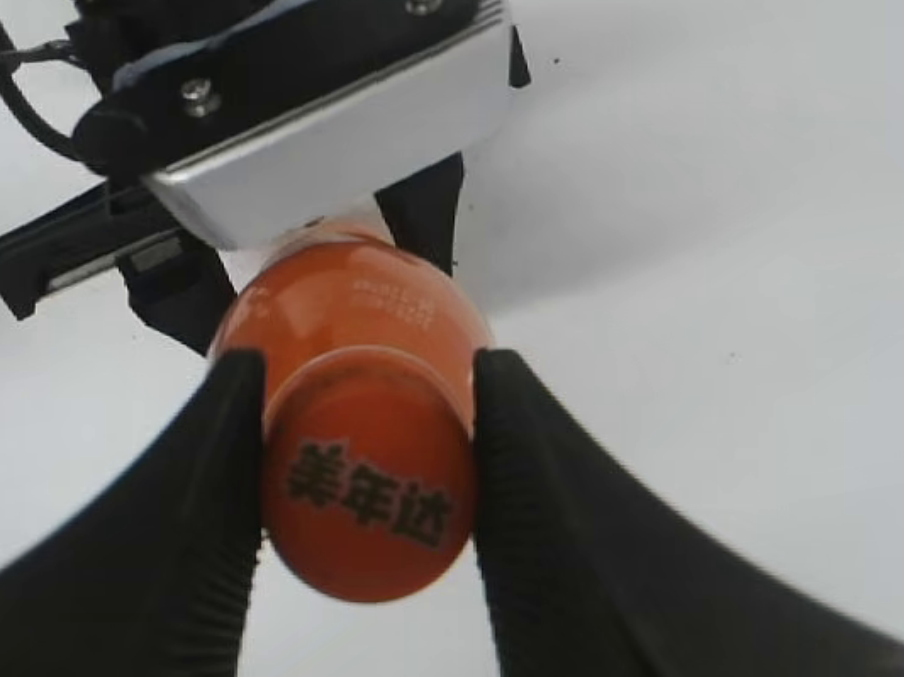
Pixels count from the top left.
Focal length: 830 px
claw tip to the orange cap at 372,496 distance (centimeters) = 1.1
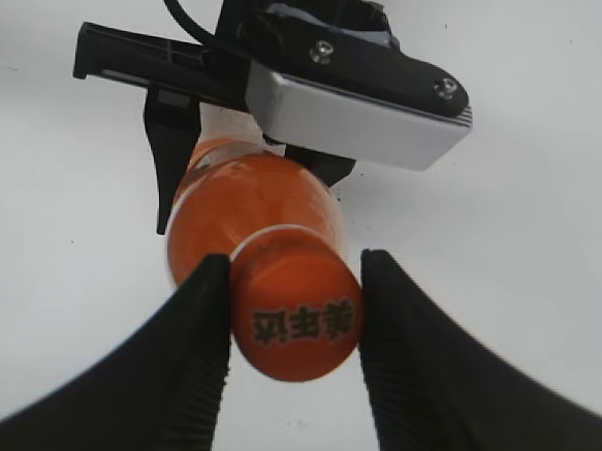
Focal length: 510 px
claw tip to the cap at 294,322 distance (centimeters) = 0.7
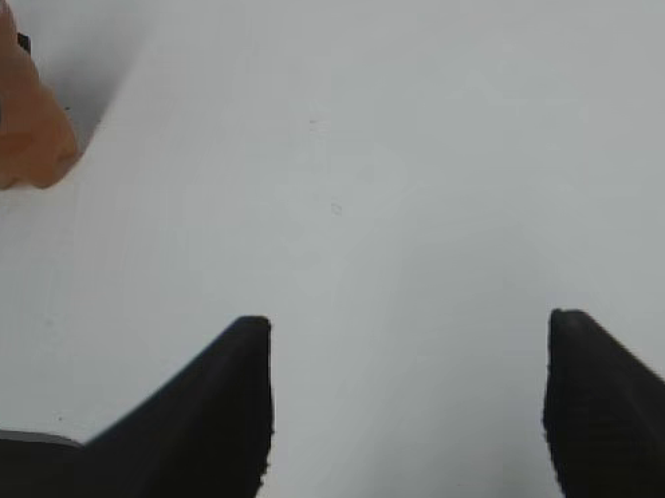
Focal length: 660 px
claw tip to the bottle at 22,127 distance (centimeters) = 36.0
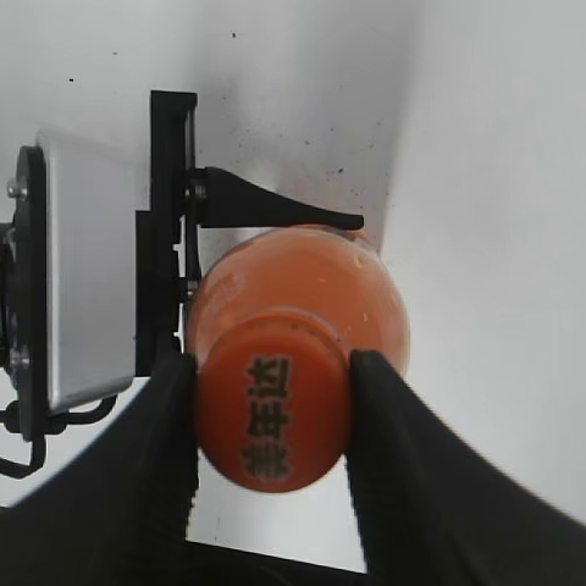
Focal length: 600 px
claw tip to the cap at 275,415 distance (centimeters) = 0.5
